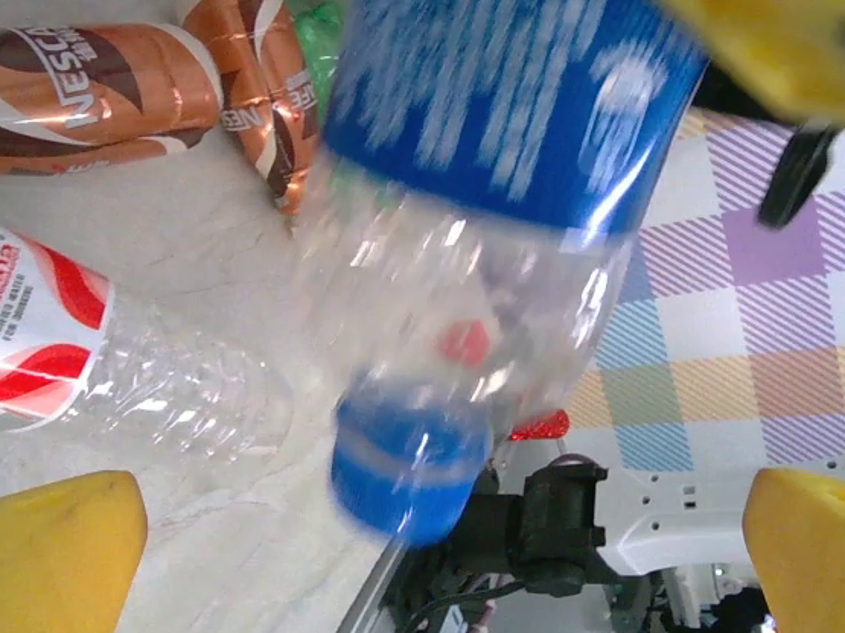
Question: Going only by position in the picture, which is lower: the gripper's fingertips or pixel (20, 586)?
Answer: Pixel (20, 586).

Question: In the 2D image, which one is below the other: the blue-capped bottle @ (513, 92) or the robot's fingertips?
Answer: The robot's fingertips.

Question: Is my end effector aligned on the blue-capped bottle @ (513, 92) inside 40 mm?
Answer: No.

